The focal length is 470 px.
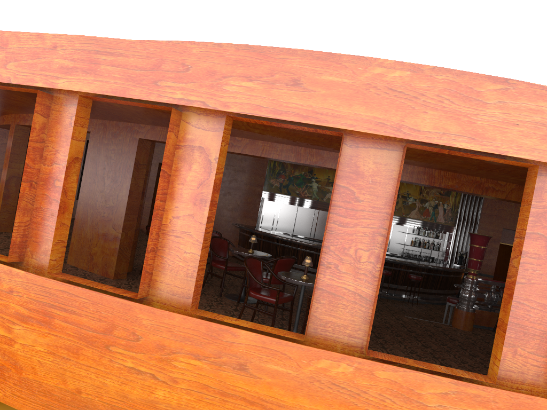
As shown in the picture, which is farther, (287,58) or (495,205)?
(495,205)

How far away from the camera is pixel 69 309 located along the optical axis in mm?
3601

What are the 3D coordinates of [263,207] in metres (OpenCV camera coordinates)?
(-0.32, -0.12, 15.48)

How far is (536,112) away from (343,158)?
1242mm

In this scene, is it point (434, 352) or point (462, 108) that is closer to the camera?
point (462, 108)

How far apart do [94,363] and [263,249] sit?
10074mm

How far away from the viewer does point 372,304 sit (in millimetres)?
3309

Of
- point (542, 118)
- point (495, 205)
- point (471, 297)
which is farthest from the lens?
point (495, 205)

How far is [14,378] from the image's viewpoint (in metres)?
3.73

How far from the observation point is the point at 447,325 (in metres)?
8.05

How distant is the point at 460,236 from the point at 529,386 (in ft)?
41.1

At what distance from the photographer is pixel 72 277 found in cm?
379

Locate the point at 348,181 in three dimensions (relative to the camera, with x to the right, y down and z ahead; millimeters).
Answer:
(530, -214, 3345)

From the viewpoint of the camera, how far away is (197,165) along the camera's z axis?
3.58 m

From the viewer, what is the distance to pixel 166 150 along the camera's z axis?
138 inches

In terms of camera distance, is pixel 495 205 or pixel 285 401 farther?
pixel 495 205

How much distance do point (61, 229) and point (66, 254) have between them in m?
4.58

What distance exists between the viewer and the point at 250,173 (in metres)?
15.0

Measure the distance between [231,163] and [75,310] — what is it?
38.1 ft

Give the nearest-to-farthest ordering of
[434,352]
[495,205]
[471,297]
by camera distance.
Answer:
[434,352], [471,297], [495,205]

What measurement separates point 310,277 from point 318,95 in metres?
2.85

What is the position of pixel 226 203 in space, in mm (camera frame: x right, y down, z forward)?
(-1480, -251, 15003)

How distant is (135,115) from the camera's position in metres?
5.83
